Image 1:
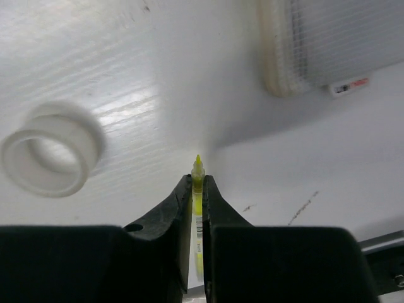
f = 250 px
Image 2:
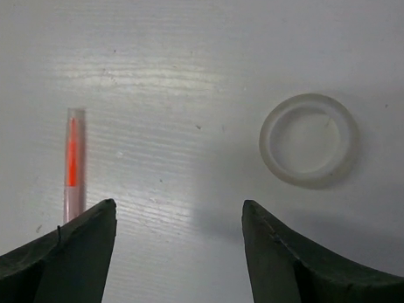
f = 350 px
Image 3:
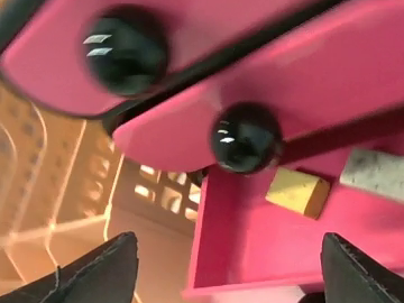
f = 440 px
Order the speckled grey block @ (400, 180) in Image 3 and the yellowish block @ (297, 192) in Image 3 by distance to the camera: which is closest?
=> the speckled grey block
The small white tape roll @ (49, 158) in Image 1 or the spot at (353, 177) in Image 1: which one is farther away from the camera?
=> the spot at (353, 177) in Image 1
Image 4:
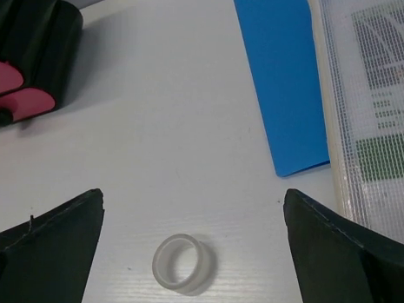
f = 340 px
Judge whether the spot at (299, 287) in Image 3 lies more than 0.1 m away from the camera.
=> yes
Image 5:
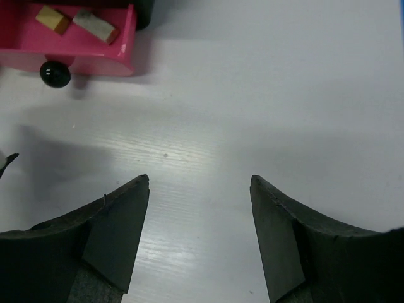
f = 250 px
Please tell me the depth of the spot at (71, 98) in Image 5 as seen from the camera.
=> approx. 0.307 m
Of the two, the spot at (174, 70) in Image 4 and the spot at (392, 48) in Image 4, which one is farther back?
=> the spot at (174, 70) in Image 4
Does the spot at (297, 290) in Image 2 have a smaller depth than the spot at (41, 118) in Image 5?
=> yes
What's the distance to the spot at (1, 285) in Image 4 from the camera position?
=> approx. 0.077 m
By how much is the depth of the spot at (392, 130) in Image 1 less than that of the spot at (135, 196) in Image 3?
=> 0.097 m
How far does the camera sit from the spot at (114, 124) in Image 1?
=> approx. 0.153 m
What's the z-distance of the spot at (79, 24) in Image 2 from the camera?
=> approx. 0.229 m
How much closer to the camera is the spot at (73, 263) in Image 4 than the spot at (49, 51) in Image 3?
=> 0.068 m
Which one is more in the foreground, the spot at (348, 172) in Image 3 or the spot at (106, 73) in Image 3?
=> the spot at (106, 73) in Image 3
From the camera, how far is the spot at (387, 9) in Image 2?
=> approx. 0.193 m
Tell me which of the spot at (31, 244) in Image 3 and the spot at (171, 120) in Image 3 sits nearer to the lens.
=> the spot at (171, 120) in Image 3
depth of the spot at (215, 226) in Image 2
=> approx. 0.214 m
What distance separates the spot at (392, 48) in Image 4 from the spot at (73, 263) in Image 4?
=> approx. 0.334 m
